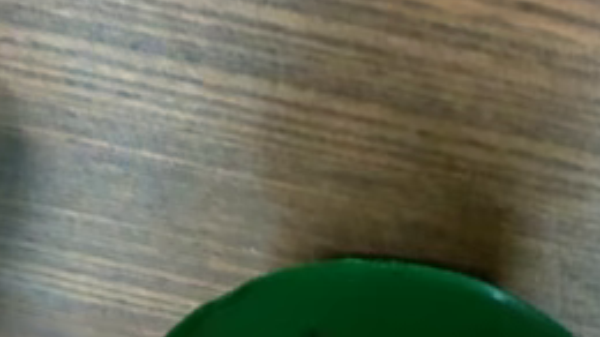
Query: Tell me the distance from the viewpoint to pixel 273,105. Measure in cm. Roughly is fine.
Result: approx. 11 cm
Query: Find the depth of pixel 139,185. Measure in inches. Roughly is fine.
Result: approx. 5 in
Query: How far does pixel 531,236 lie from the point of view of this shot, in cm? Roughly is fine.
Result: approx. 11 cm
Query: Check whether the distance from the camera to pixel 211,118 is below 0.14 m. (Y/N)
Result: Y
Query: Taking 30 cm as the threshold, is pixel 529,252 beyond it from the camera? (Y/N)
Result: N
